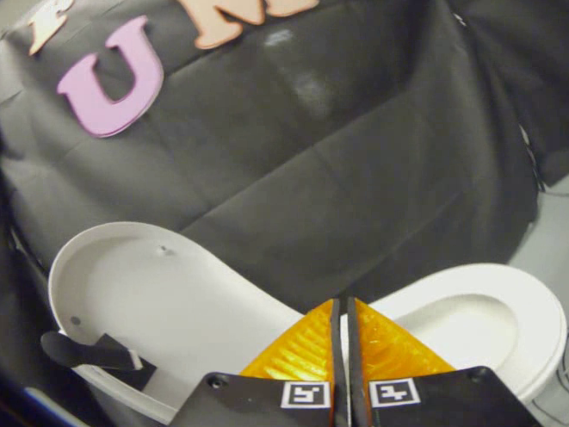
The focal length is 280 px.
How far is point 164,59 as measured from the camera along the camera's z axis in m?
0.569

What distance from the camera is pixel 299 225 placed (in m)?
0.698

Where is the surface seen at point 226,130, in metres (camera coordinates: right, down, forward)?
(-0.144, -0.221, 0.638)

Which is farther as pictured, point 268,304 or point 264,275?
point 264,275

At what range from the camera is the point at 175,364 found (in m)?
0.294

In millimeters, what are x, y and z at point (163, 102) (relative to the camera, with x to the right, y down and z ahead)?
(-310, -295, 600)

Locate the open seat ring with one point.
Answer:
(528, 339)

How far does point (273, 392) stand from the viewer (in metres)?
0.069

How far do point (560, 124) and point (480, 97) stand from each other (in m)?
0.379

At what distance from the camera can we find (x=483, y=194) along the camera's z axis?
29.56 inches

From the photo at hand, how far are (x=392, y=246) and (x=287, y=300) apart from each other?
13.12 inches

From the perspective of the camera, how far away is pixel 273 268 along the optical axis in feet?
2.319

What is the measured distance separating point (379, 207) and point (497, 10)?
3.161 ft

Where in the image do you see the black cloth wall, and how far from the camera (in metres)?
[322,158], 0.678 metres

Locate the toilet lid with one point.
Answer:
(150, 296)

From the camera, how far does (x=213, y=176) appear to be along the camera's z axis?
654 millimetres

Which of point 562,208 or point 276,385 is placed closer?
point 276,385

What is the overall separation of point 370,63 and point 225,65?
391 mm

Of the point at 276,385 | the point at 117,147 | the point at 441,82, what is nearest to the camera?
the point at 276,385

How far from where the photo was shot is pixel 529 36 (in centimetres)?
49.8
